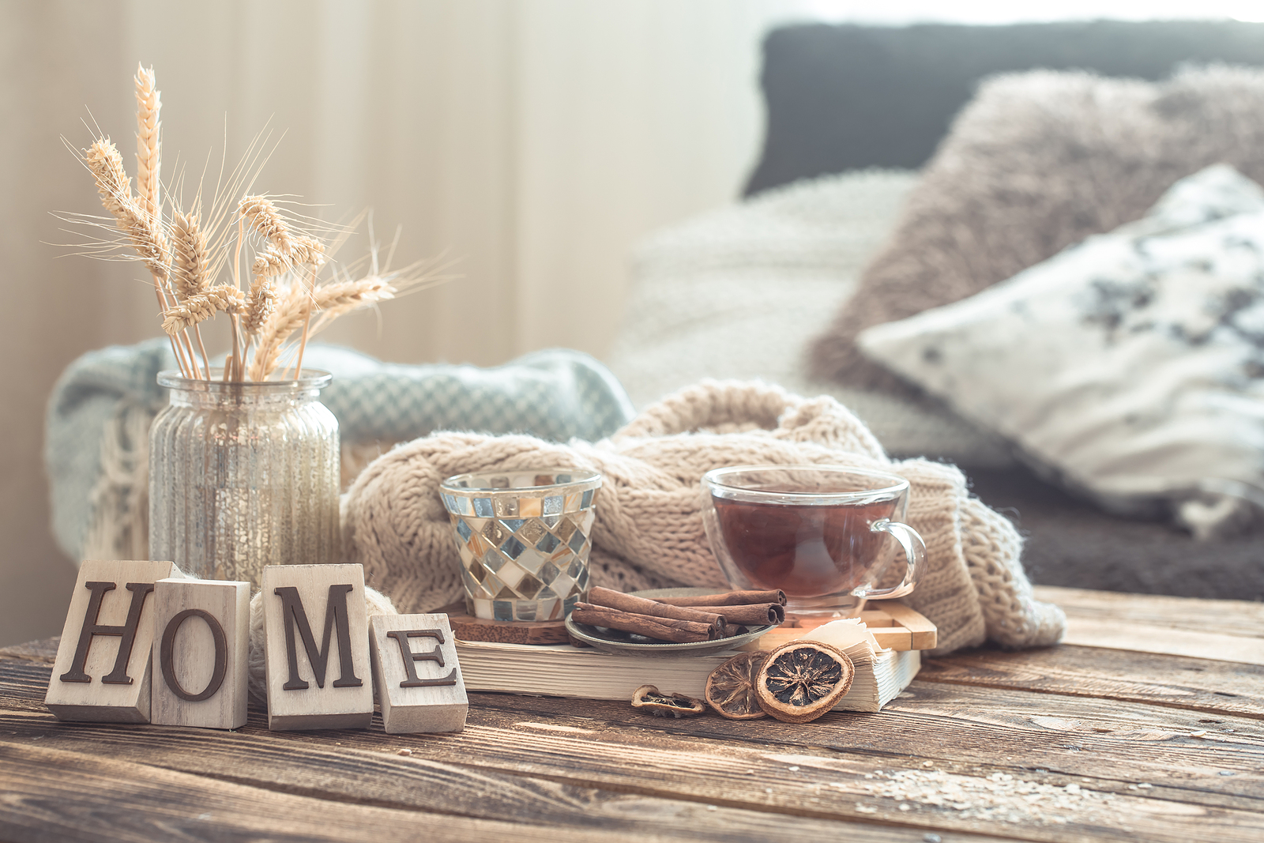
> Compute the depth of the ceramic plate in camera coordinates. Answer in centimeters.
Roughly 77.7 cm.
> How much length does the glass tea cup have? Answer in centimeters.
Roughly 12.6 cm.
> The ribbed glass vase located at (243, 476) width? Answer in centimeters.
Roughly 10.9 cm.
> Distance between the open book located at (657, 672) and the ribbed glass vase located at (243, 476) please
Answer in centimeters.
Roughly 25.3 cm.
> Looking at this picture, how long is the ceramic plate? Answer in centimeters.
Roughly 10.6 cm.
